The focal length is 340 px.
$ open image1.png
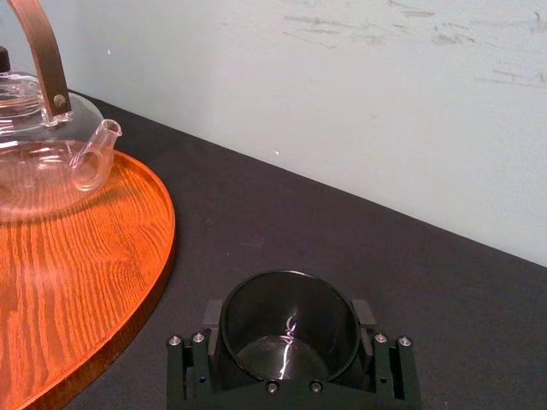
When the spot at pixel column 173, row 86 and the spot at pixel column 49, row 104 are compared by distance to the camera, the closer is the spot at pixel column 49, row 104.
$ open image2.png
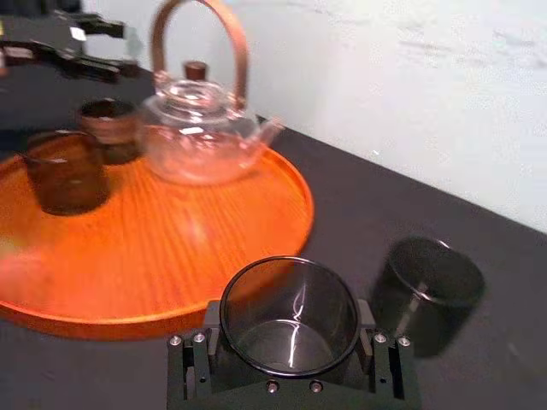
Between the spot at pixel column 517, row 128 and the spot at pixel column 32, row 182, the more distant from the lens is the spot at pixel column 517, row 128.
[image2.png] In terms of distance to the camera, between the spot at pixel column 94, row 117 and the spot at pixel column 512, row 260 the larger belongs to the spot at pixel column 94, row 117.
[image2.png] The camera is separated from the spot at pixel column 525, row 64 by 14.1 inches.
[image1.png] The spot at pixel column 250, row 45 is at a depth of 14.8 inches.
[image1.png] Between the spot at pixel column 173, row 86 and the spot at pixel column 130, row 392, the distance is 15.3 inches.
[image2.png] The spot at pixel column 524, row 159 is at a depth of 15.4 inches.
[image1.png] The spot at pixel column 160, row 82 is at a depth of 18.3 inches.
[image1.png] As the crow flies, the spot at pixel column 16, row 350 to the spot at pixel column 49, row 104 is 6.6 inches.
